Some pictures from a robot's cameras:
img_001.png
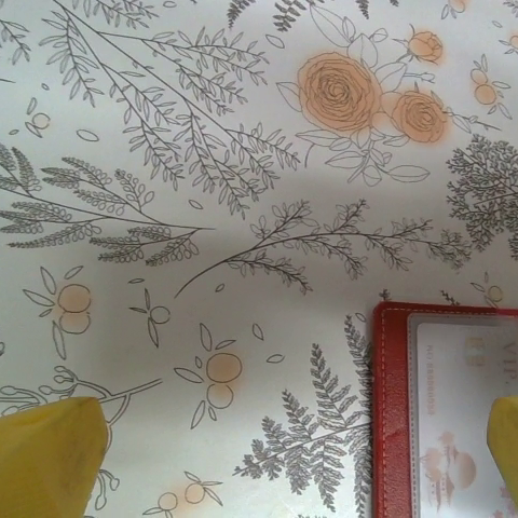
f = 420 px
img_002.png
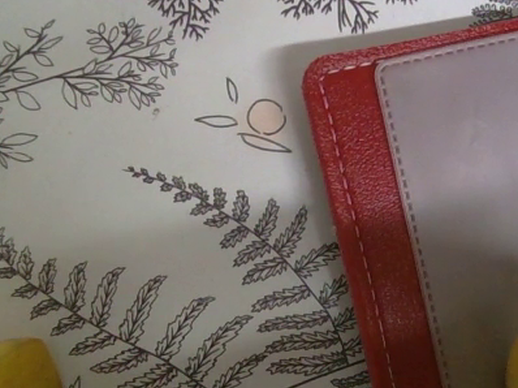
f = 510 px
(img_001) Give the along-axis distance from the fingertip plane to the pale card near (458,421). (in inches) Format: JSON {"value_in": 2.3}
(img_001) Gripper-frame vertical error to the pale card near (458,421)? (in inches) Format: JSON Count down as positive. {"down_in": 2.6}
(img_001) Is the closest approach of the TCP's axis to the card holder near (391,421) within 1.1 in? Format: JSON {"value": false}
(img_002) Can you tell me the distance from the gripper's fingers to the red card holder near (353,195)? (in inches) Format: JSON {"value_in": 1.2}
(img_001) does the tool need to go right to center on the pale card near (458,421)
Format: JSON {"value": true}
